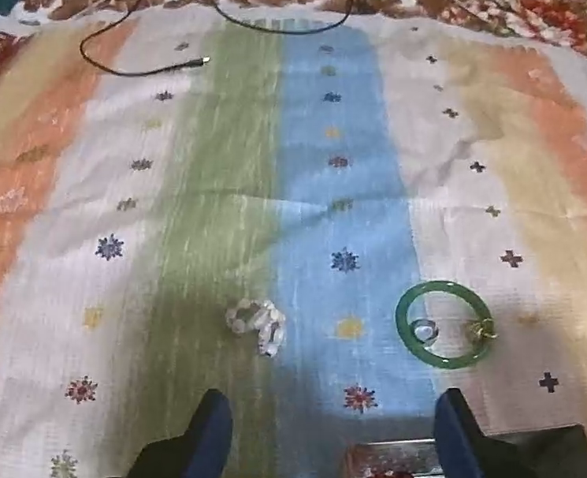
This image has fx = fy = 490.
depth of the metal tin near (391,457)
Tell me briefly.
Answer:
Somewhere near 9.4 in.
Not the pixel distance, the real one: how far is the metal tin near (391,457) from the striped cloth near (166,237)? Tell me briefly.
Answer:
Roughly 9.5 in in a straight line.
Tell me the distance from the viewpoint to the striped cloth near (166,237). Tell me briefly.
Answer:
About 14.9 in from the camera.
